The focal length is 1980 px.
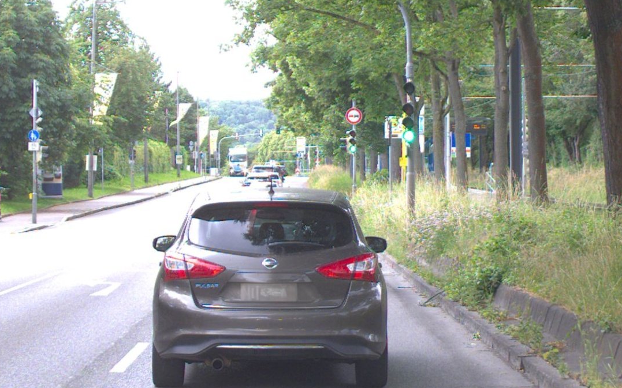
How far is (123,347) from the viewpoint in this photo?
61.2ft

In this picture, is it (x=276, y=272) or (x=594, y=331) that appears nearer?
(x=276, y=272)

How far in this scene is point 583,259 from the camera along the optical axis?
61.7ft

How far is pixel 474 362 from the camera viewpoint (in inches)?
686

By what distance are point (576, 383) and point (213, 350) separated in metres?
2.61

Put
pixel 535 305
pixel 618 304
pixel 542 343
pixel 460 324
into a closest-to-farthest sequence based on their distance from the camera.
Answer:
pixel 618 304 → pixel 542 343 → pixel 535 305 → pixel 460 324

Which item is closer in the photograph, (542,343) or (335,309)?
(335,309)

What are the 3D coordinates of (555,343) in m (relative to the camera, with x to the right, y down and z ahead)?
(2.01, 1.22, 16.22)

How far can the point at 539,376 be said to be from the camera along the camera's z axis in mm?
16103

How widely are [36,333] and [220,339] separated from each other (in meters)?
6.68

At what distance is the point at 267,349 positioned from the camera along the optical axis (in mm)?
13832

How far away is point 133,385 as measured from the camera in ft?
49.9

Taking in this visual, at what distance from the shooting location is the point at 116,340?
19.5 meters

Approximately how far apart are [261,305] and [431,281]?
16541mm

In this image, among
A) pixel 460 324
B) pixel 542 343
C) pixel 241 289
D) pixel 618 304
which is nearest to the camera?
pixel 241 289

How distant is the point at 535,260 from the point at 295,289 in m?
8.00

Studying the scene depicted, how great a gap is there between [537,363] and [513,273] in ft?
22.0

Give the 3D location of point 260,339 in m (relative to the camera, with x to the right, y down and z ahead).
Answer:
(-0.35, 1.01, 13.84)

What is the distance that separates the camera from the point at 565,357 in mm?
15520

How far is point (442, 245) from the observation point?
3318 centimetres

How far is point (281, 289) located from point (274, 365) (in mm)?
542

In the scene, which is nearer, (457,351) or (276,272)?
(276,272)

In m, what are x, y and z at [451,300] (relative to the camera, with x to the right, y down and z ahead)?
(1.84, 1.38, 25.77)
